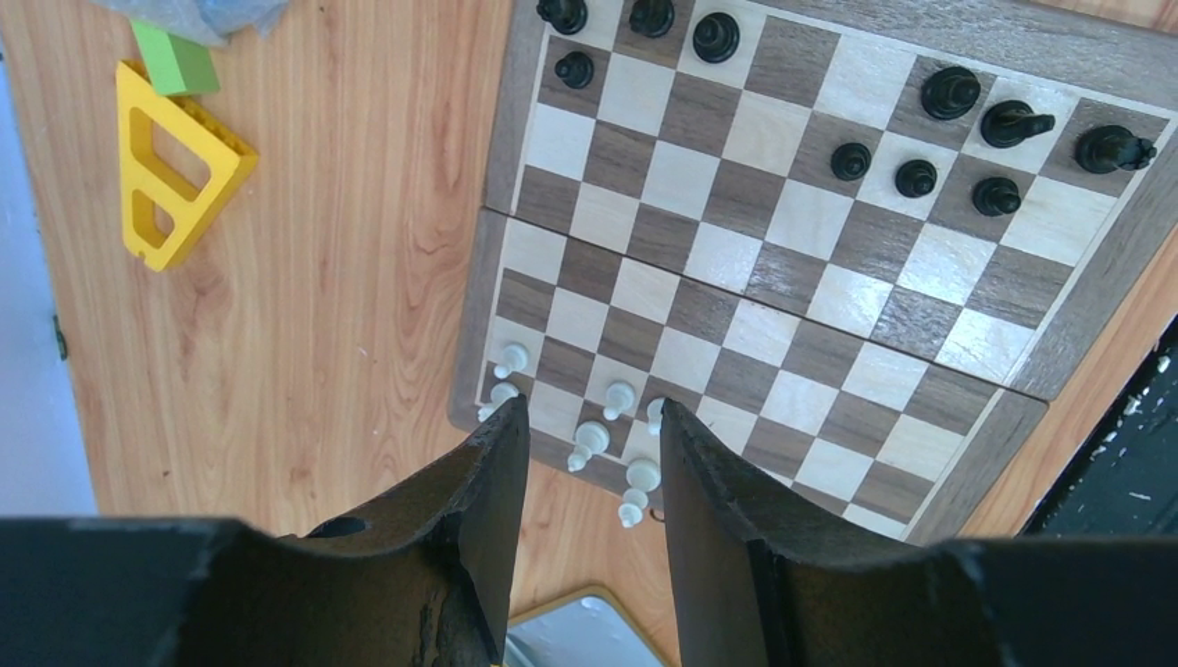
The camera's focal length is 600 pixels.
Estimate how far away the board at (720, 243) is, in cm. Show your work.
Real size ≈ 28.6 cm
Edge pixels: (488, 186), (1095, 335)
Size in pixels = √((1095 - 488)² + (335 - 186)²) = 625 px
Depth = focal length · real size / size in pixels = 600 · 28.6 / 625 = 27.5 cm
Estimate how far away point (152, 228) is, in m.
0.42
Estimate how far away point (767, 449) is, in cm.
32.0
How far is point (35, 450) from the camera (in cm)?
53.2
